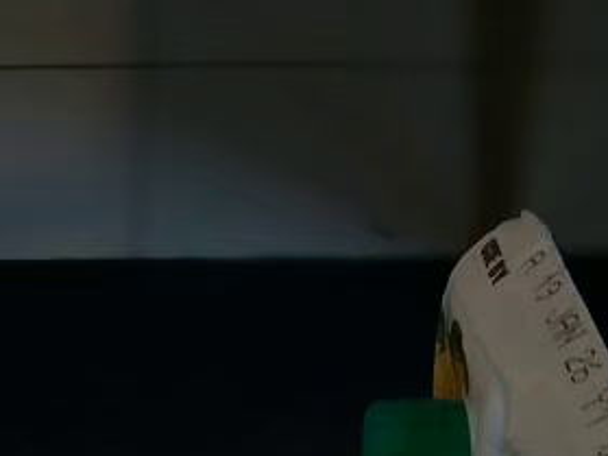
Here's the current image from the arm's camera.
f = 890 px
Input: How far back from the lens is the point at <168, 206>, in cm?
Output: Depth: 74.6 centimeters.
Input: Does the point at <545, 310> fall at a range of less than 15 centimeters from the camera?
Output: yes
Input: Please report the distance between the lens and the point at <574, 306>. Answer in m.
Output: Depth: 0.082 meters.
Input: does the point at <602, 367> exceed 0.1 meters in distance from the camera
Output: no
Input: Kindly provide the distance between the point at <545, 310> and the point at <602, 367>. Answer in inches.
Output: Somewhere around 0.4 inches.
